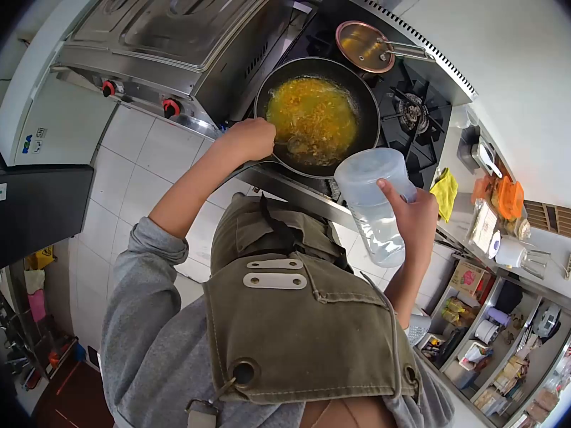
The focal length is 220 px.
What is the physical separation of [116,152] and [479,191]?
2135mm

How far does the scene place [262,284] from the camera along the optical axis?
21.0 centimetres

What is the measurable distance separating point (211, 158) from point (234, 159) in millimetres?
33

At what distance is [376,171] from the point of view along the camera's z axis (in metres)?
0.307

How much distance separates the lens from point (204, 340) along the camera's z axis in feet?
0.519

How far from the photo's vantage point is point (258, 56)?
18.17 inches

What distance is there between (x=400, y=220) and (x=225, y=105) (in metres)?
0.472

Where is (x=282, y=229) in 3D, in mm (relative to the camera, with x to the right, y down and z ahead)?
(-6, 28, 392)

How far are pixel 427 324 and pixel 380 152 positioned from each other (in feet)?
5.276

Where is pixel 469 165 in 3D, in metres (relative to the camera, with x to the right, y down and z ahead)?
(0.863, -0.227, 0.740)

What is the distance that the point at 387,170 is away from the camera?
0.303m

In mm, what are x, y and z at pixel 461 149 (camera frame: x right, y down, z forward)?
(797, -292, 723)

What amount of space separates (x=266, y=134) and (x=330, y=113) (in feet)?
0.860

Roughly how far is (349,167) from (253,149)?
0.179 metres

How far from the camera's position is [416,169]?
0.596m

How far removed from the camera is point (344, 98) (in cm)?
48.5

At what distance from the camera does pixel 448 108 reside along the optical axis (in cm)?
57.3

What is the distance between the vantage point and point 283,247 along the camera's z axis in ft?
1.266
